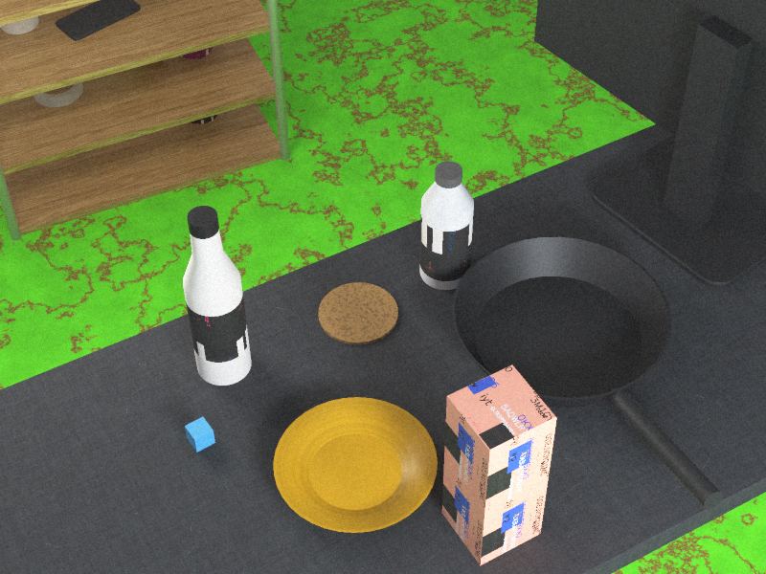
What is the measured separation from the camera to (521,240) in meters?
1.581

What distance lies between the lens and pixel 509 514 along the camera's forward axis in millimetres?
1304

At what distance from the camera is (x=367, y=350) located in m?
1.531

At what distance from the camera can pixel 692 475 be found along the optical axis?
1.331 metres

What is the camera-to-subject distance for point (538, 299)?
1.574m

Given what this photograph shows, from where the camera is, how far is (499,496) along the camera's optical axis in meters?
1.269

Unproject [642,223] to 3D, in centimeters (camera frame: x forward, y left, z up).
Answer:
(164.7, -31.1, 7.6)

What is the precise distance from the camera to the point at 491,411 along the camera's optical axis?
1.230 meters

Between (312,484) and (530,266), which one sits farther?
(530,266)

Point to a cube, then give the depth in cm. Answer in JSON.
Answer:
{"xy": [199, 434], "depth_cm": 142.8}

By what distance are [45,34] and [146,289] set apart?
0.510 m

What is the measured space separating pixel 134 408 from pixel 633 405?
0.530 meters

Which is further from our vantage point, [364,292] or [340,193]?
[340,193]

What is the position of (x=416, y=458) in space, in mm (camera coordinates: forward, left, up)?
(1417, -35, -178)

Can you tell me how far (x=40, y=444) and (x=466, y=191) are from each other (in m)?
0.533

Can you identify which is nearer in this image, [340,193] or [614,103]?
[340,193]

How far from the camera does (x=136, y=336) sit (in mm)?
1548

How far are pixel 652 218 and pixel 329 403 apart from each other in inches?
18.71

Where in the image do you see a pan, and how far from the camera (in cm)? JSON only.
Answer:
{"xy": [574, 331], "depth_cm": 154.2}
